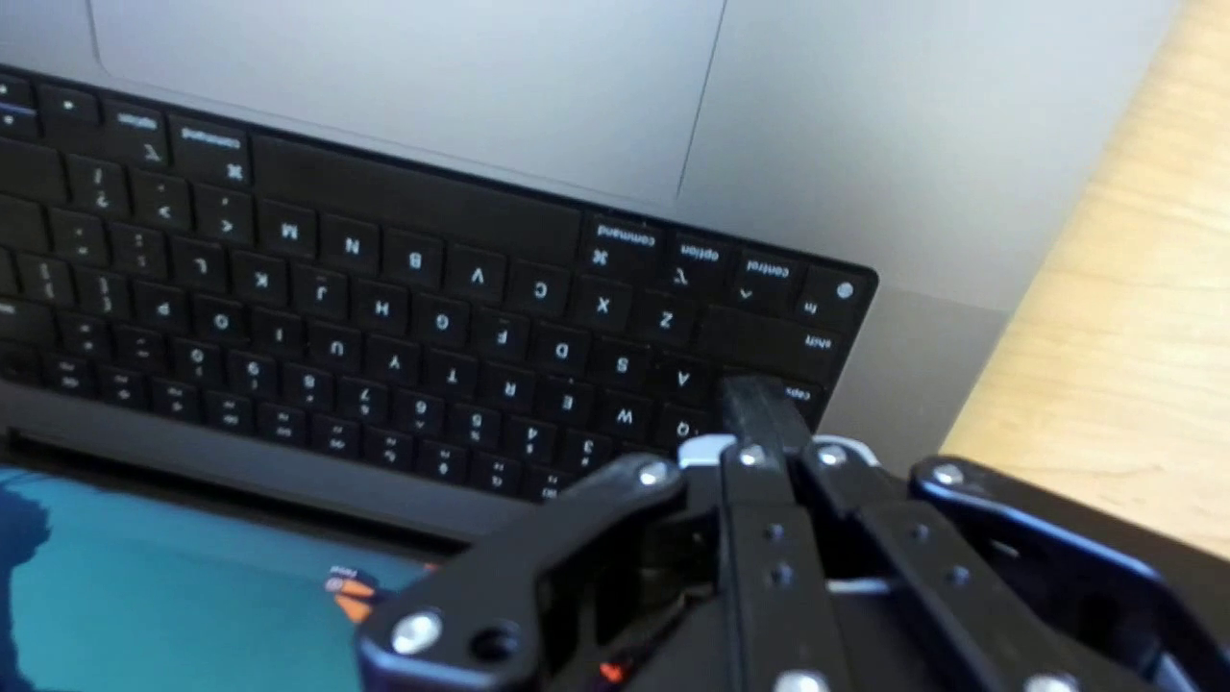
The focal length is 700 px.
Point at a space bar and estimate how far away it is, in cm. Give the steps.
Position in the image: (343, 184)
Edges: (254, 162), (578, 241)
Apparent size = √((578 − 254)² + (241 − 162)²) = 333 px
Physical size ≈ 9.4 cm
Distance = focal length × physical size ÷ apparent size = 700 × 9.4 ÷ 333 = 19.8 cm
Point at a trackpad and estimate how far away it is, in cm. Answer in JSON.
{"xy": [540, 87], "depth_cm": 18.1}
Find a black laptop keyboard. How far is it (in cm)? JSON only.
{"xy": [292, 291], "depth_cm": 22.1}
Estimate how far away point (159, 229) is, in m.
0.215
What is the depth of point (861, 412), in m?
0.218
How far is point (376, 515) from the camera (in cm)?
26.6
